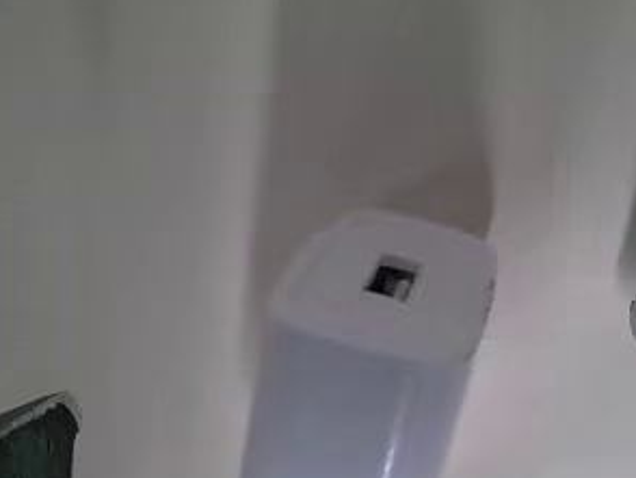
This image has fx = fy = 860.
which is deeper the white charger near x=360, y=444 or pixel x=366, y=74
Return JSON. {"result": "pixel x=366, y=74"}
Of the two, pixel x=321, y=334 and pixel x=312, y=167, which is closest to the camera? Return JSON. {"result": "pixel x=321, y=334"}
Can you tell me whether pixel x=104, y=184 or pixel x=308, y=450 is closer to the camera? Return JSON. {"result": "pixel x=308, y=450"}
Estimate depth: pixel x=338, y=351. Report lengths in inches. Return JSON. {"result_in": 3.4}
